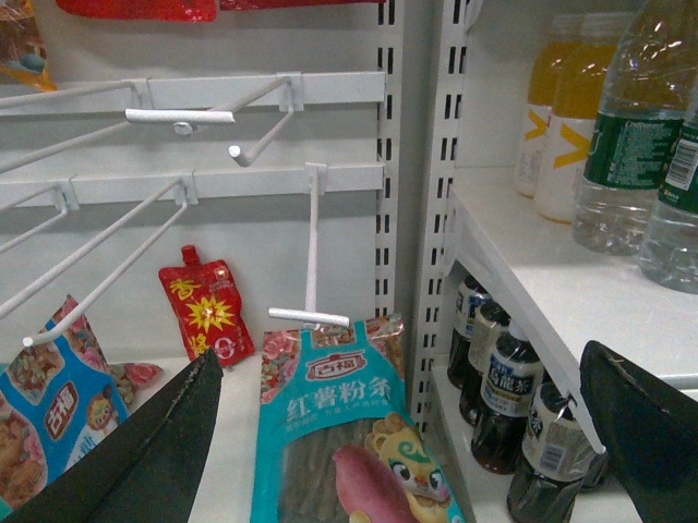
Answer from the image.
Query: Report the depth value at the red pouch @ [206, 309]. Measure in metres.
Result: 0.570 metres
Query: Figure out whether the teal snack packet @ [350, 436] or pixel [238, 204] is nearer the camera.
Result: the teal snack packet @ [350, 436]
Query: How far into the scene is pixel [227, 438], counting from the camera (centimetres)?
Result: 49.9 centimetres
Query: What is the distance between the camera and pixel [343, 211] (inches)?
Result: 21.5 inches
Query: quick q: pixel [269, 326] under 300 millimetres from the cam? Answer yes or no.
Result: no
